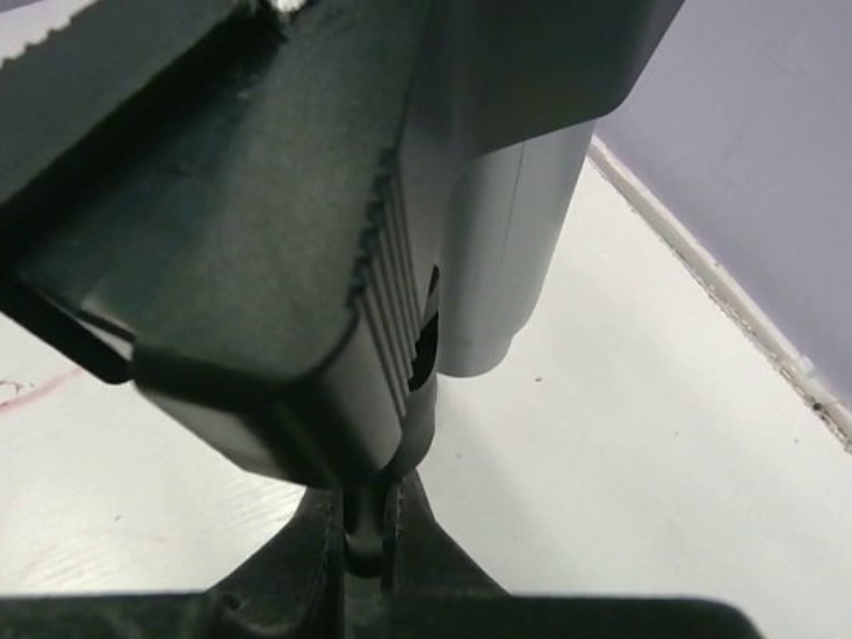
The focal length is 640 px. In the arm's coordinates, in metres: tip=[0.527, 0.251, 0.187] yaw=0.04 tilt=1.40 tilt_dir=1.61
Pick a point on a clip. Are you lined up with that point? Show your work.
Clip: pixel (200, 244)
Going straight down, the gripper lands at: (373, 480)
Offset right in the image ≈ -0.011 m
Offset up in the image ≈ -0.016 m (as if seen from straight overhead; perspective puts the point's pixel above the landing spot)
Image right, in the arm's axes = (cos(yaw), sin(yaw)) = (cos(0.04), sin(0.04)) = (0.999, 0.040)
Image up, in the arm's axes = (-sin(yaw), cos(yaw)) = (-0.040, 0.999)
Move = offset right × image right + offset up × image up = -0.011 × (0.999, 0.040) + (-0.016) × (-0.040, 0.999) = (-0.010, -0.016) m
Target = tip + move = (0.527, 0.251) + (-0.010, -0.016) = (0.517, 0.235) m
Length of the move = √((-0.010)² + (-0.016)²) = 0.019 m
Lined up (within 0.02 m)? 0.019 < 0.02, so yes
